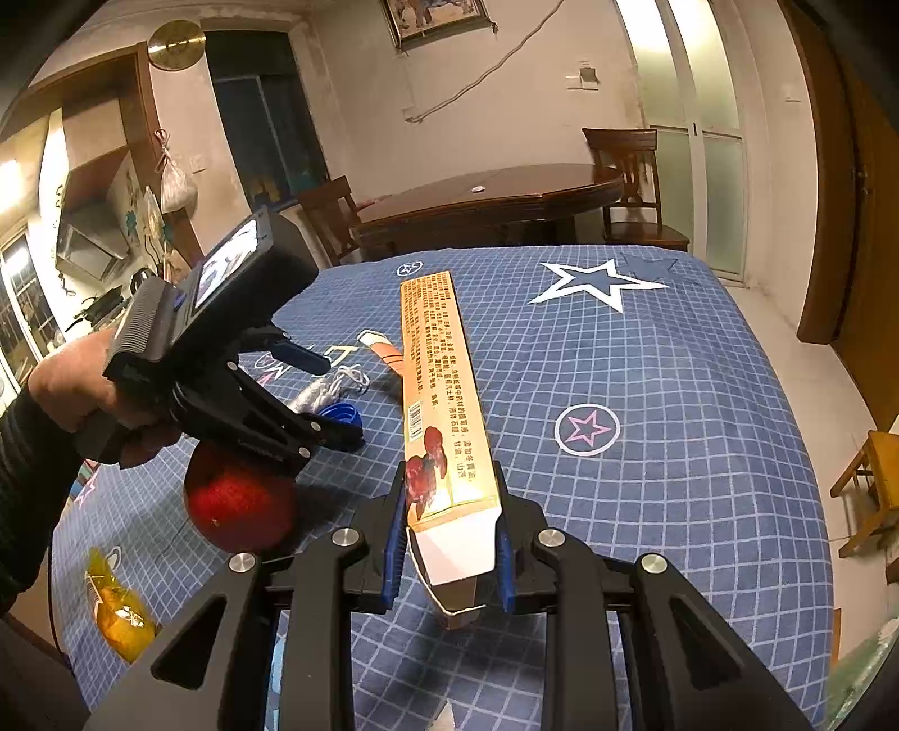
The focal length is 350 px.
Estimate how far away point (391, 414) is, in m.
0.259
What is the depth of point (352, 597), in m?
0.063
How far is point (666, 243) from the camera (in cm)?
132.4
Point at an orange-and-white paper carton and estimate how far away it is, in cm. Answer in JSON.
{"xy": [454, 509], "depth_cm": 9.6}
